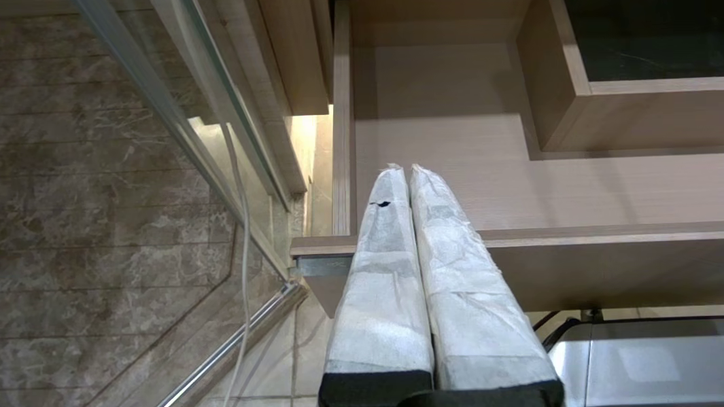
### I'd like the distance from the camera to pixel (189, 126). Give it in centimeters. Number only.
36.0

### Distance from camera: which is greater, pixel (111, 309) or pixel (325, 44)?
pixel (111, 309)

### Depth estimate for pixel (275, 113), please. Give it in centimeters. Number only.
57.3

### Which is further off, pixel (7, 183) or pixel (528, 150)?
pixel (7, 183)

